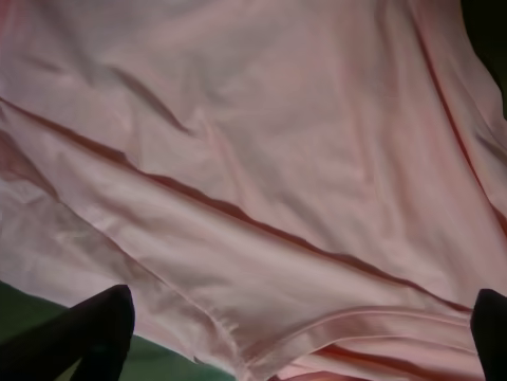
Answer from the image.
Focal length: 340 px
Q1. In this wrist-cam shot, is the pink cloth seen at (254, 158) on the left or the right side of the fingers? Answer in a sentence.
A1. To line up with the pink cloth seen at (254, 158), the gripper must shift left.

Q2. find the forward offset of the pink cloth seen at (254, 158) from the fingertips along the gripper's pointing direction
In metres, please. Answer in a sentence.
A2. Along the tool axis, the pink cloth seen at (254, 158) sits beyond the tool tip by 0.162 metres.

